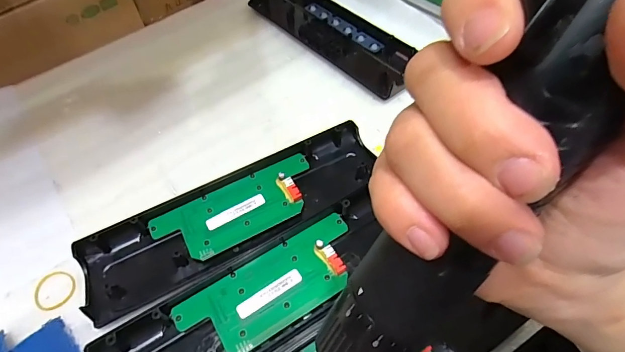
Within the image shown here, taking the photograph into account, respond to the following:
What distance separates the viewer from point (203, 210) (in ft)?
1.018

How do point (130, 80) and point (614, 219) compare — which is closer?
point (614, 219)

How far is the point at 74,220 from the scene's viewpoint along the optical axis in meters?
0.322

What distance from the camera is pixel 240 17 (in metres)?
0.495

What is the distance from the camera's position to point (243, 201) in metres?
0.314

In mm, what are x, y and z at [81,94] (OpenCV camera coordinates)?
(-255, -90, 424)

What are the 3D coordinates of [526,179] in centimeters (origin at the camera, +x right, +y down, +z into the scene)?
(5.1, 0.1, 9.1)

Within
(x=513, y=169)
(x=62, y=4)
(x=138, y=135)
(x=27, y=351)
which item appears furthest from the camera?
(x=62, y=4)

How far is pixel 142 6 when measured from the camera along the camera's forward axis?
3.179 feet

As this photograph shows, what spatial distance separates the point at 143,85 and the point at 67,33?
607 millimetres

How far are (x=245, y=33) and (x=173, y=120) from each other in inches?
6.18

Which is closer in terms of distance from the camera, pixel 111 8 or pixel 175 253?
pixel 175 253

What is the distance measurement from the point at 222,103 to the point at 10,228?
0.213 metres

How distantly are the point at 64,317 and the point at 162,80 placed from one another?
265 mm

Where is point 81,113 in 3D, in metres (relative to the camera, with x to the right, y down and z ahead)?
(-0.243, -0.065, 0.402)

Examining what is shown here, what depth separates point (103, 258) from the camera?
0.958 feet

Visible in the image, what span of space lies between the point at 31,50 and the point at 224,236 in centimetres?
83.4

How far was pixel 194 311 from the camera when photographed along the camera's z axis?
0.265m

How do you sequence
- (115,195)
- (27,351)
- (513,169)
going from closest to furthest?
(513,169)
(27,351)
(115,195)

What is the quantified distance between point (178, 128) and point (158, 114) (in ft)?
0.116

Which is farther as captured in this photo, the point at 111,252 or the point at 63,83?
the point at 63,83

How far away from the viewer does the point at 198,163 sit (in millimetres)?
356

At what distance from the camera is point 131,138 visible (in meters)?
0.383
